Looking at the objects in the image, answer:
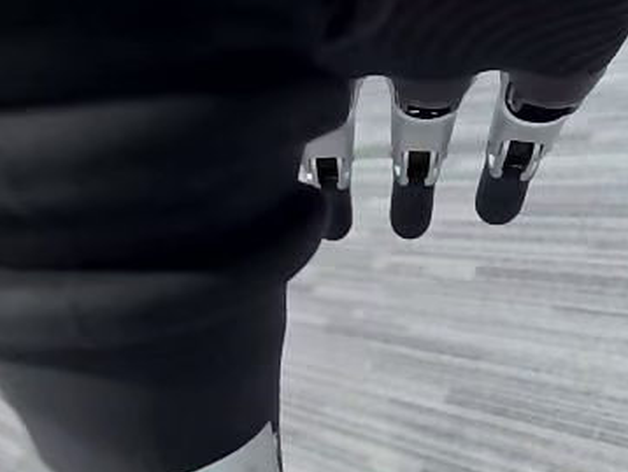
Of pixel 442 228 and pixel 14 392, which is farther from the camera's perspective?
pixel 442 228

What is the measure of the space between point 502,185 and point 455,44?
4.18 inches

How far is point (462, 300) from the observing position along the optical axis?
80.4 centimetres

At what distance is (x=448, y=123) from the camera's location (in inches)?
6.14

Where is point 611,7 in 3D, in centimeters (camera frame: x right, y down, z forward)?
(3.8, -2.9, 7.2)

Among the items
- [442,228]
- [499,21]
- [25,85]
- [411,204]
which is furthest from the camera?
[442,228]

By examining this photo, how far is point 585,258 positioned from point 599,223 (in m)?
0.063

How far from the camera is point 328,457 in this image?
74.4 centimetres

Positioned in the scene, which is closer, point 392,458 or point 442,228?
point 392,458

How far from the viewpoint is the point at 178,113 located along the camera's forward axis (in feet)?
0.157

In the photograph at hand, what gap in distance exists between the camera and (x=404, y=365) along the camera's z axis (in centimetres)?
78.2

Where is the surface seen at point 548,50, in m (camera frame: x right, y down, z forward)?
(0.032, -0.025, 0.076)

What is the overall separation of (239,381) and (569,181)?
0.895 meters

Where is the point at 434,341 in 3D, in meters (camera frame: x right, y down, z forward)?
(0.182, 0.158, 0.780)

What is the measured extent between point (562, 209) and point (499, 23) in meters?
0.835

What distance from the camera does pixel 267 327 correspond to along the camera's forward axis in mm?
64

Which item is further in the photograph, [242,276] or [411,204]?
[411,204]

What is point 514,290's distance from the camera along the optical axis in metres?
0.770

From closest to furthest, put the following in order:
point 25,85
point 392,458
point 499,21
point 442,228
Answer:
point 25,85
point 499,21
point 392,458
point 442,228

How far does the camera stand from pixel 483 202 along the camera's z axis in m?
0.184

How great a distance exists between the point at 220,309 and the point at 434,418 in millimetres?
711

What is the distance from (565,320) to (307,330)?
428 mm

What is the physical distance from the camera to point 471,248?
33.96 inches
